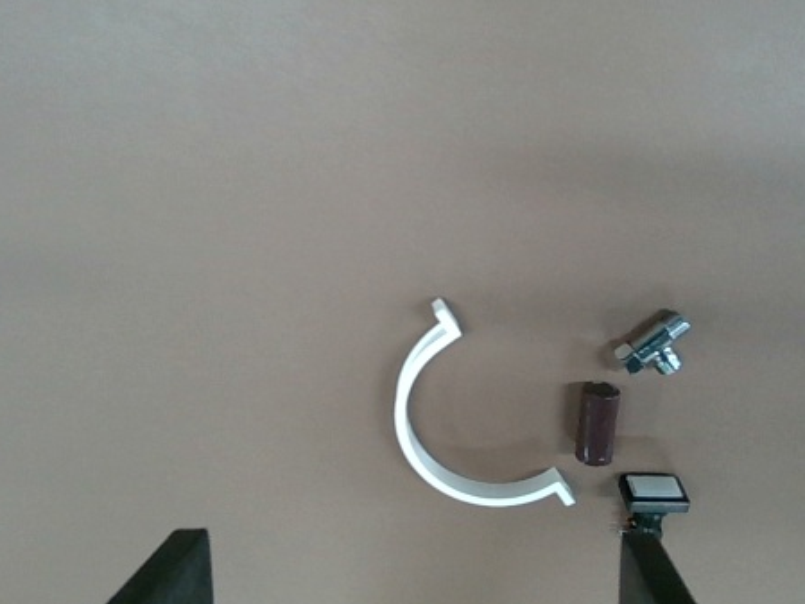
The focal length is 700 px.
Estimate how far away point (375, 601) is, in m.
0.608
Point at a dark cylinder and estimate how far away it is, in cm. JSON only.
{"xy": [599, 395], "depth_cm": 53.1}
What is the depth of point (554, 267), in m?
0.523
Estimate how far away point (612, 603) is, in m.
0.620
